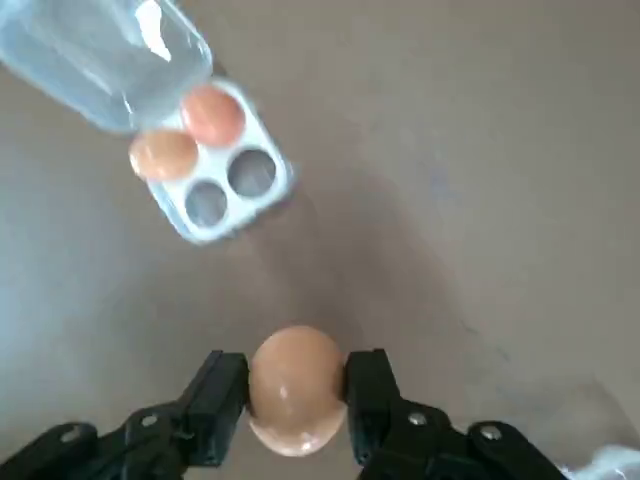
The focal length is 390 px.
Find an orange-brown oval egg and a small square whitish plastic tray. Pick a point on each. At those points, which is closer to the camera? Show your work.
Orange-brown oval egg: pixel (163, 155), depth: about 28.1 cm
Small square whitish plastic tray: pixel (234, 182), depth: about 31.0 cm
Comparison: 28.1 < 31.0
Closer to the camera: orange-brown oval egg
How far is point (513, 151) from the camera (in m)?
0.29
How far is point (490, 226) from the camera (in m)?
0.30
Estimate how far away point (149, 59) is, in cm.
28.7
